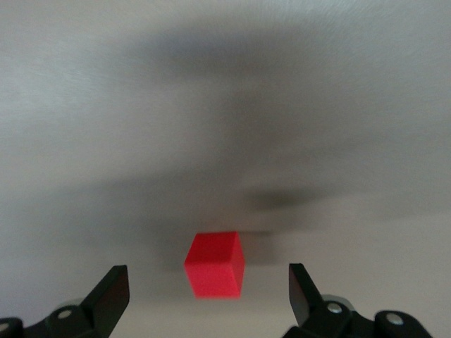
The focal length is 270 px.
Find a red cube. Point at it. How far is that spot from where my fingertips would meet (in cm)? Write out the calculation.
Where the fingertips would meet: at (209, 269), depth ≈ 16.4 cm
Red cube: at (215, 258), depth ≈ 19.5 cm
Ahead = object depth - fingertip depth = 19.5 - 16.4 = 3.1 cm
Right of the fingertips ≈ 0.2 cm
Down from the fingertips ≈ 0.4 cm
Total distance = √(ahead² + right² + down²) = √(3.1² + 0.2² + 0.4²) = 3.1 cm
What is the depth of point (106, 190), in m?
0.220
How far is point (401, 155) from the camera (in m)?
0.167
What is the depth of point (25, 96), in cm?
19.4
